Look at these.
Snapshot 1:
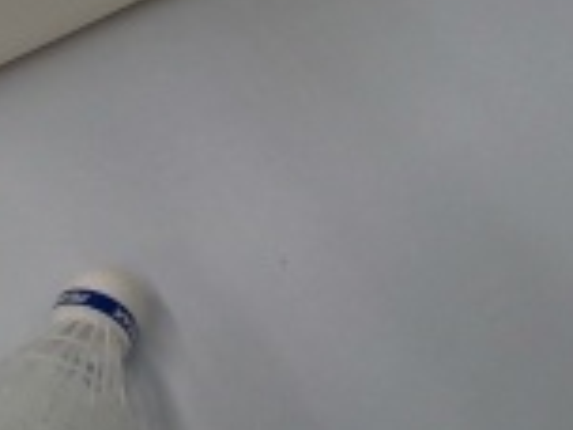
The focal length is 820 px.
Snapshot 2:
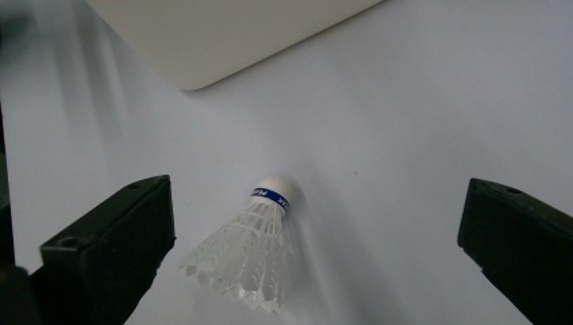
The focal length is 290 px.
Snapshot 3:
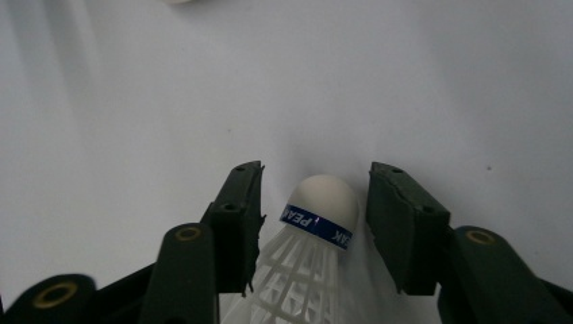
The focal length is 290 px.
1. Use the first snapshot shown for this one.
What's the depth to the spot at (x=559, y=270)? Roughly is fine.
~26 cm
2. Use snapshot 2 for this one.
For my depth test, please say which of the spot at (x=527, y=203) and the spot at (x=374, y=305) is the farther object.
the spot at (x=374, y=305)
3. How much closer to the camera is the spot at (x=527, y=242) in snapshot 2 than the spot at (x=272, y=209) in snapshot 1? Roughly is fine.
21 cm
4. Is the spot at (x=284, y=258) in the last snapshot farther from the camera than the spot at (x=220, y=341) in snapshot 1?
no
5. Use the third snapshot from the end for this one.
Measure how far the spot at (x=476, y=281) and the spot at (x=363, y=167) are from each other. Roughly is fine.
~5 cm
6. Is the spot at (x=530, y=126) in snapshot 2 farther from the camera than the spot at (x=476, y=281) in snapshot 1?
no
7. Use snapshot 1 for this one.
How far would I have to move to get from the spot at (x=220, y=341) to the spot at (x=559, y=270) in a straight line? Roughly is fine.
~11 cm
